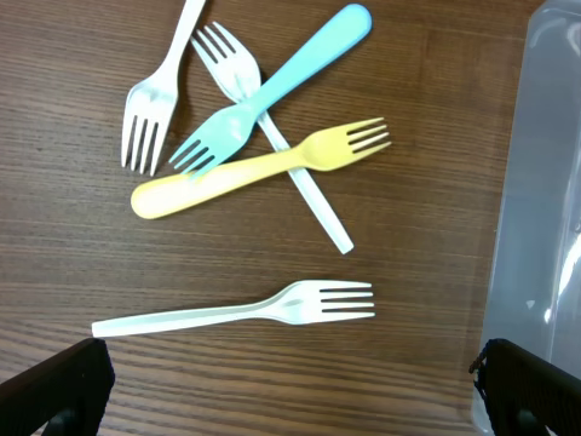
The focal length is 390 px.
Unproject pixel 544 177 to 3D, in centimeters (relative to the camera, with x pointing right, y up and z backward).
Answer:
(17.1, 2.7, -25.9)

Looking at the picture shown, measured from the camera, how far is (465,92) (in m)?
0.258

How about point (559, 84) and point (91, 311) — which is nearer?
point (91, 311)

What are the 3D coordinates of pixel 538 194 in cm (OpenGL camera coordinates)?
(16.7, 1.6, -25.8)

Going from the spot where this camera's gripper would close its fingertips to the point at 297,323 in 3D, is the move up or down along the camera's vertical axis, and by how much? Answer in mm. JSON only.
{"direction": "down", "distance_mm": 31}

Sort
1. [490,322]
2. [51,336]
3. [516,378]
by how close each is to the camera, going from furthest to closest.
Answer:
[490,322]
[51,336]
[516,378]

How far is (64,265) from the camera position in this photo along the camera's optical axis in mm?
235

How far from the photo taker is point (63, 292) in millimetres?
234

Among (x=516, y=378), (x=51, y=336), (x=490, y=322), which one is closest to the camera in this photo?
(x=516, y=378)

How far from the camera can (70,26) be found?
0.241 meters

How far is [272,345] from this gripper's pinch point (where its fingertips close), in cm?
15.4

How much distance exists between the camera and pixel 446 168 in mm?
255

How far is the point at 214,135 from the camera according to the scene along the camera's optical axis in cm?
23.2

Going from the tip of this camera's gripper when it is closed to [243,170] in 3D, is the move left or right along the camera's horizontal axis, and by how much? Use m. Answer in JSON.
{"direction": "left", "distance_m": 0.029}

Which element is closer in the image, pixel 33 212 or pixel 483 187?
pixel 33 212

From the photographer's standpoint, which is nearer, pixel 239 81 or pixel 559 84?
pixel 239 81

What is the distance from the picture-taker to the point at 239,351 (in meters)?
0.240

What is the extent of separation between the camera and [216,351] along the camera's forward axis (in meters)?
0.239

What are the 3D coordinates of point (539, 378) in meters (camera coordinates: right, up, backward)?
(0.047, -0.030, -0.073)

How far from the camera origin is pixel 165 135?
0.756ft

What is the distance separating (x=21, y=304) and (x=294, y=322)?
0.530ft

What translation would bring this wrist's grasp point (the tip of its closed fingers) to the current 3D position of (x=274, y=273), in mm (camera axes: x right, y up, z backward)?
(-11, 0, -149)

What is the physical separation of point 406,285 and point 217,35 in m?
0.198

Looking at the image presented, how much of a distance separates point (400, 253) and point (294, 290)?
71 mm

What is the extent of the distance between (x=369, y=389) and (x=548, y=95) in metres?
0.230

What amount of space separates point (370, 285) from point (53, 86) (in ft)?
0.752

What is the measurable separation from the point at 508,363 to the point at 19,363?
0.259 meters
